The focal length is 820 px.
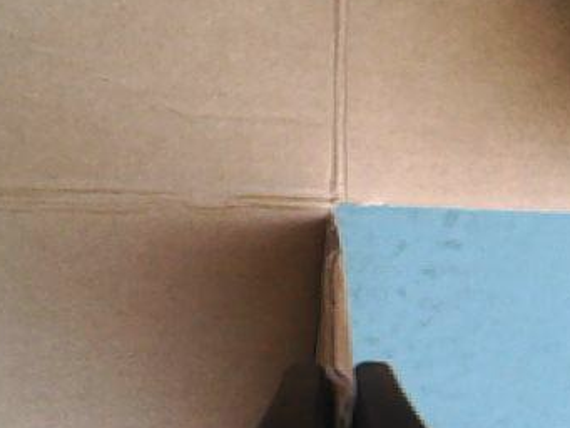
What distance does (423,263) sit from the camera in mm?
253

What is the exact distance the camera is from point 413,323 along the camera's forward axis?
25.4 centimetres

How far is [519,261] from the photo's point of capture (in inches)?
10.56

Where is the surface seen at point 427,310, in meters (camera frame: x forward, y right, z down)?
(0.256, 0.044, 0.030)

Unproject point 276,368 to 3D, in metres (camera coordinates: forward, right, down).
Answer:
(0.199, -0.002, 0.037)

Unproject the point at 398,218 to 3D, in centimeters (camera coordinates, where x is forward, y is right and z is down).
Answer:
(24.8, 3.4, 0.1)

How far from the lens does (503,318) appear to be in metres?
0.268

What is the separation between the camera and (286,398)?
105 mm

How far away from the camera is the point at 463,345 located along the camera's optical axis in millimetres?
263

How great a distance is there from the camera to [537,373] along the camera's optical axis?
27.7 cm

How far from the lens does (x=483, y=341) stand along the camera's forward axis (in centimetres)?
26.6

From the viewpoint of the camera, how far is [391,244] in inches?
9.73
